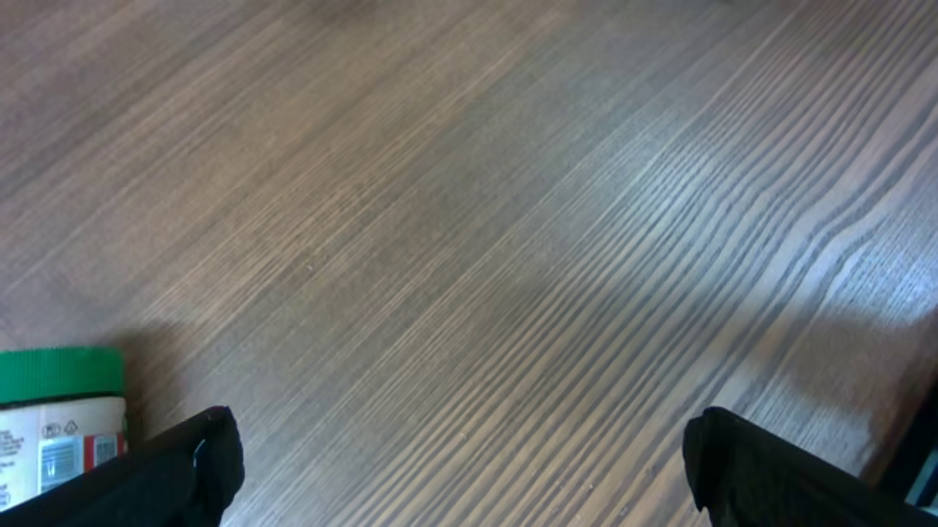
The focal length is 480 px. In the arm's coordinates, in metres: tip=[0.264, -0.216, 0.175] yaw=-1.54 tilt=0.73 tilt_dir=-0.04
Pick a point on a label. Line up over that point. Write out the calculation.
Label: pixel (63, 436)
Going straight down, the gripper lands at: (446, 409)
Offset right in the picture ≈ -0.167 m
Offset up in the picture ≈ -0.013 m
Picture right, in the arm's axes = (cos(yaw), sin(yaw)) = (cos(-1.54), sin(-1.54)) = (0.031, -1.000)
Picture up, in the arm's axes = (-sin(yaw), cos(yaw)) = (1.000, 0.031)
Move = offset right · picture right + offset up · picture up = -0.167 · (0.031, -1.000) + (-0.013) · (1.000, 0.031) = (-0.018, 0.167) m
New position = tip + move = (0.264, -0.216) + (-0.018, 0.167) = (0.246, -0.049) m
Distance to move = √((-0.018)² + 0.167²) = 0.168 m
Lined up already (within 0.02 m)? 0.168 ≥ 0.02, so no
